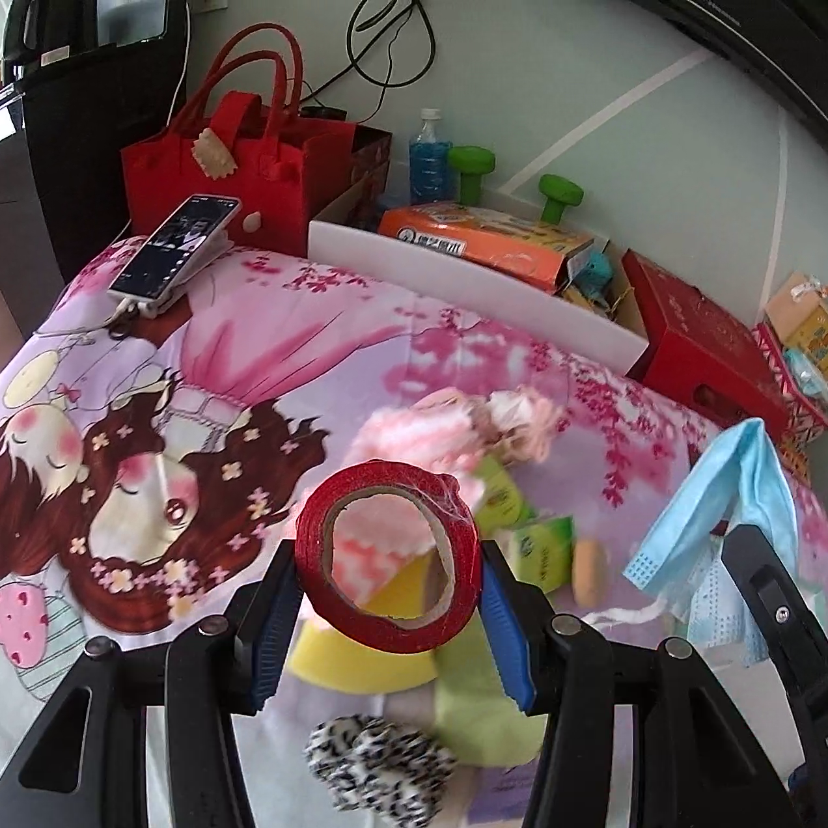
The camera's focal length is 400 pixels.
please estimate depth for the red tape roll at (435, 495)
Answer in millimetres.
~113 mm
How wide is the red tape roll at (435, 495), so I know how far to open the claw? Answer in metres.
~0.052 m
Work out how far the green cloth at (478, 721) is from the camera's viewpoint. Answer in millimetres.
~180 mm
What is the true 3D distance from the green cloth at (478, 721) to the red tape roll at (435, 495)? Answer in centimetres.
~15.8 cm
